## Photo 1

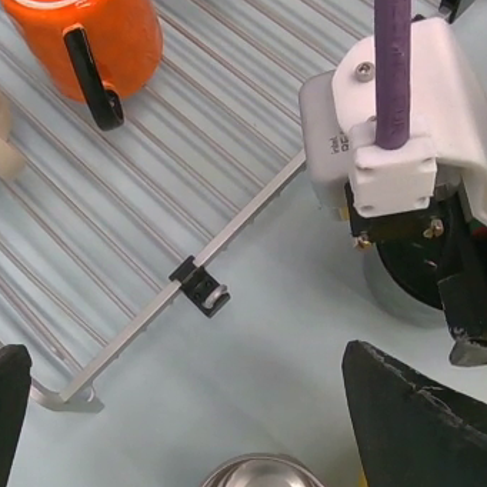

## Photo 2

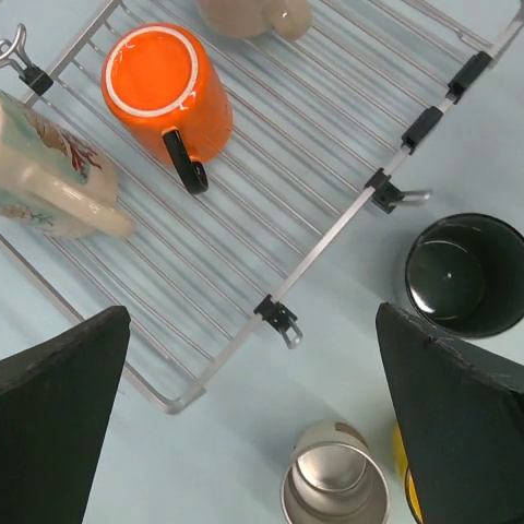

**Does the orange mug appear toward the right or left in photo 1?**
Left.

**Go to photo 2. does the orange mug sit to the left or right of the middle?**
Left.

